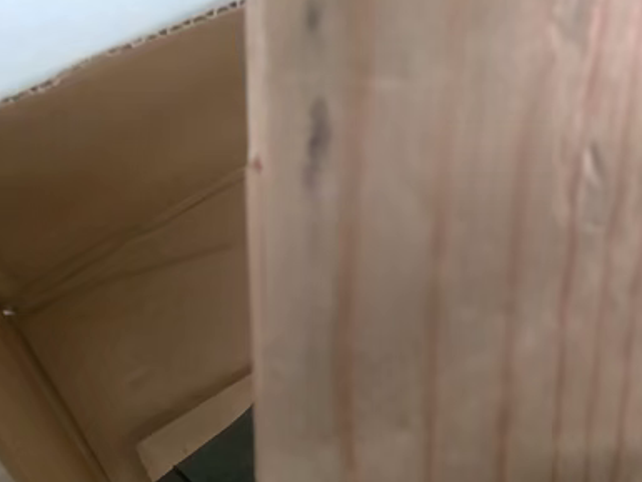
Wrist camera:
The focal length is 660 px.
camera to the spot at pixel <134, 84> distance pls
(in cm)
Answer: Estimated at 17.0 centimetres.
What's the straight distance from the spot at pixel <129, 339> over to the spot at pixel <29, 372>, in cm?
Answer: 3.5 centimetres
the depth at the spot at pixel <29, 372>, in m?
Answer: Roughly 0.215 metres from the viewpoint.
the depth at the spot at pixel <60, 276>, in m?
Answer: Approximately 0.238 metres.
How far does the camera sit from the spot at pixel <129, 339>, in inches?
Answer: About 9.3 inches.
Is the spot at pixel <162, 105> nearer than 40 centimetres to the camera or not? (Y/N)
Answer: Y
